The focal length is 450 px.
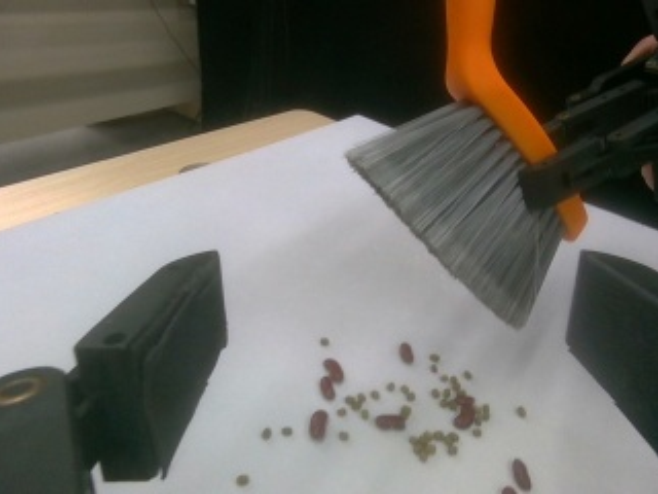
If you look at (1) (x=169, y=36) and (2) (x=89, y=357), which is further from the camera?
(1) (x=169, y=36)

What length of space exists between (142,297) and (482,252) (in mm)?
170

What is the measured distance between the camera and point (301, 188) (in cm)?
43.0

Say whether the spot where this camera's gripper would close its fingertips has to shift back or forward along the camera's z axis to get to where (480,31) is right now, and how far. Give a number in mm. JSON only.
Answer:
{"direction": "forward", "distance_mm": 77}

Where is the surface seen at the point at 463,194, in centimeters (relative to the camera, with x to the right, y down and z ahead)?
(6.2, -2.4, 20.3)

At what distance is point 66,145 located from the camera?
150.0cm

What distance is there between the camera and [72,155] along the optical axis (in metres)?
1.526

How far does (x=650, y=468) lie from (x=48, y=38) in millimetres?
1540

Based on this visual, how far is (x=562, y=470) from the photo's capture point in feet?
0.733

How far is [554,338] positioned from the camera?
0.987ft

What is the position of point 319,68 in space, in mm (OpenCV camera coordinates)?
(-24, -504, 1261)

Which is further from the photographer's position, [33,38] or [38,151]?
[38,151]

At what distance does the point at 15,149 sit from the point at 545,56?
147.1cm

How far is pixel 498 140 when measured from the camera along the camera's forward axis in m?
0.207

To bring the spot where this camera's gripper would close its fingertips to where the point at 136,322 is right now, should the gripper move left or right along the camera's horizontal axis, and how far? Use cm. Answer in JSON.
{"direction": "left", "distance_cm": 4.5}

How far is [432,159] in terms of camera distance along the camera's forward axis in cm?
19.8

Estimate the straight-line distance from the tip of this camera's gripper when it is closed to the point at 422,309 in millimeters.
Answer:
208

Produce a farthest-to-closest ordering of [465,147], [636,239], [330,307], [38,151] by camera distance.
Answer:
[38,151]
[636,239]
[330,307]
[465,147]

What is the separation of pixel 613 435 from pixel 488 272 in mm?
130

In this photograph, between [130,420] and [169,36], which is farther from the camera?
[169,36]

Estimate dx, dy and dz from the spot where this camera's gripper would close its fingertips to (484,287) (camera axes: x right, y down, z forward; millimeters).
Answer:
(59, 13, 101)

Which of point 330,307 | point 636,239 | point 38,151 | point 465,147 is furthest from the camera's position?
point 38,151

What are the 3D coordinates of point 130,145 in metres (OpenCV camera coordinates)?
(-0.720, -0.371, 1.649)

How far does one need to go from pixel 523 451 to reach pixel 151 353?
0.750ft

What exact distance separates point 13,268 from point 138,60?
133.7 centimetres

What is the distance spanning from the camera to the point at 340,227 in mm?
382

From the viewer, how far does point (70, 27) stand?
1.262m
